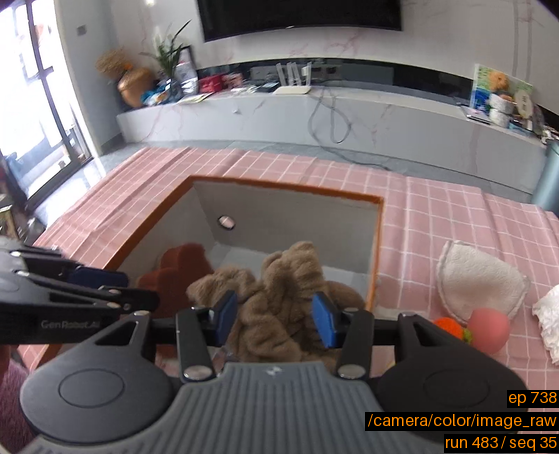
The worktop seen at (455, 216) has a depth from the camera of 36 cm.
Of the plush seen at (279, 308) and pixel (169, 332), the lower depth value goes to pixel (169, 332).
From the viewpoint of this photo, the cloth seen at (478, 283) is 22 cm away.
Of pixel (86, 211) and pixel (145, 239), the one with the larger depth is pixel (86, 211).
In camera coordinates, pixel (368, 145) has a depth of 131 cm.
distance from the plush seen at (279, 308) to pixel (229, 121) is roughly 160 cm
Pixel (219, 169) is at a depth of 53 cm.
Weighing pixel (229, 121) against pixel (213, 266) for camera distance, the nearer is pixel (213, 266).
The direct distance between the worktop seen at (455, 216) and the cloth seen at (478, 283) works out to 17 cm.
